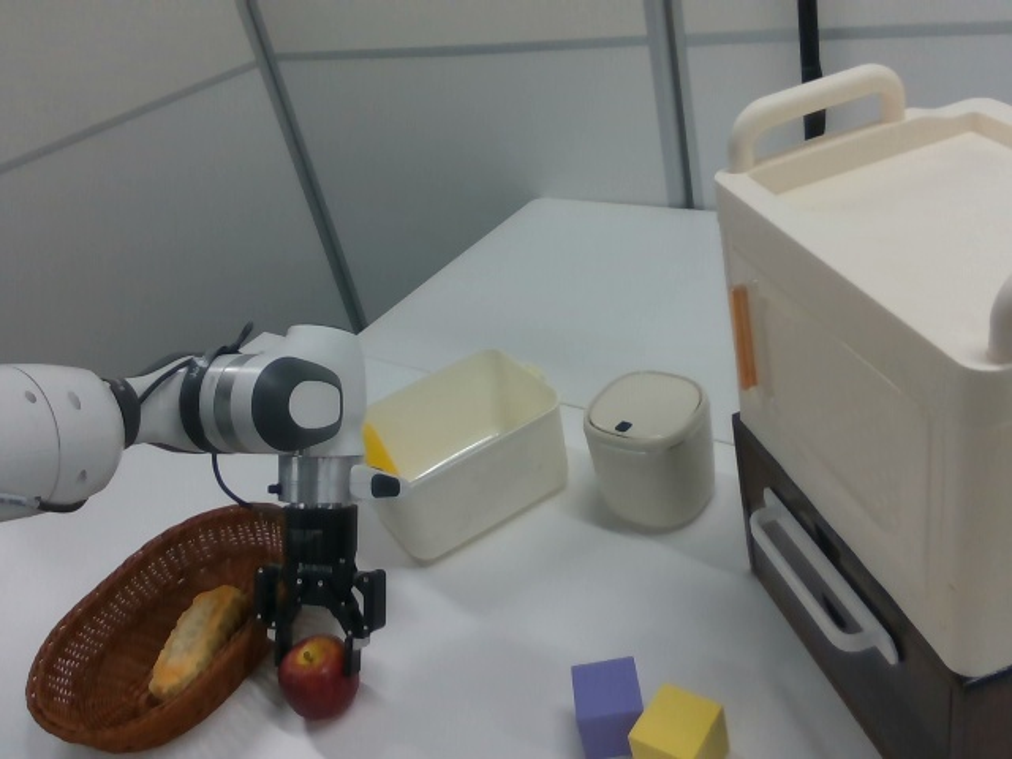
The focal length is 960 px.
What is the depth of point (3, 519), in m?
0.656
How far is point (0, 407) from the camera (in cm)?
63.1
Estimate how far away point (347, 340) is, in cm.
96.8
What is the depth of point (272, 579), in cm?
100.2
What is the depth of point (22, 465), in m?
0.636
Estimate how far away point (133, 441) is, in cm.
87.5
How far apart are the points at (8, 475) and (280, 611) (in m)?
0.412
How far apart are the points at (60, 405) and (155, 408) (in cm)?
23.1
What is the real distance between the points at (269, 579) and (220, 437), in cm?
19.1
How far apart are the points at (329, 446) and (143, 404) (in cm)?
17.9
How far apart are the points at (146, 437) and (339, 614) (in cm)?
25.6
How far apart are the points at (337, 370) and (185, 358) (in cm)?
14.6
